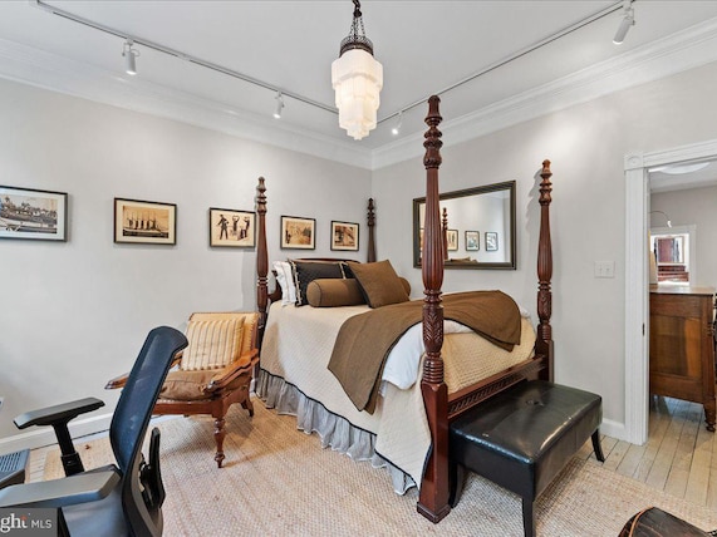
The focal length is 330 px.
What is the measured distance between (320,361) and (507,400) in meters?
1.31

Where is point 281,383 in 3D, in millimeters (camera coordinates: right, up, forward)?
(-667, -1014, 2981)

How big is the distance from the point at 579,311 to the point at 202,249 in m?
3.29

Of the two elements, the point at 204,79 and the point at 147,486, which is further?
the point at 204,79

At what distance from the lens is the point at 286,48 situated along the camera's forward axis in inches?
91.3

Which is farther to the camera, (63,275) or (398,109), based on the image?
(398,109)

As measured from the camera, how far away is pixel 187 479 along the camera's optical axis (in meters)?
2.06

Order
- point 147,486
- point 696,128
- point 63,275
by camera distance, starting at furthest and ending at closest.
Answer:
point 63,275 > point 696,128 > point 147,486

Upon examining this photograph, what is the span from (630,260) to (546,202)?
720 mm

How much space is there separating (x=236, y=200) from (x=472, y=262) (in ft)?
7.97

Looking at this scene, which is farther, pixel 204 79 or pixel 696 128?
pixel 204 79

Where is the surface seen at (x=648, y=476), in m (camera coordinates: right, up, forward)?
(1.78, -1.27, 1.98)

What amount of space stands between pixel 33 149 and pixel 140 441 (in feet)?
8.34

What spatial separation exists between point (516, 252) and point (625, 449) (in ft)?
5.44

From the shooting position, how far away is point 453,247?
350cm

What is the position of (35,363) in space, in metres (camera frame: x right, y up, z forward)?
(-2.26, -0.67, 2.45)

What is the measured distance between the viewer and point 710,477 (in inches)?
76.1

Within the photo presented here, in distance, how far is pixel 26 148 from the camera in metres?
2.42

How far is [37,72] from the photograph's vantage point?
8.00 ft

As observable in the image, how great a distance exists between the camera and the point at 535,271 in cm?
291

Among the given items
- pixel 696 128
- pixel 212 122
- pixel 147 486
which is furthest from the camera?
pixel 212 122

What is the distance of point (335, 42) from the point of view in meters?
2.25

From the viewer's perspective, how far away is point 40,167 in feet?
8.08
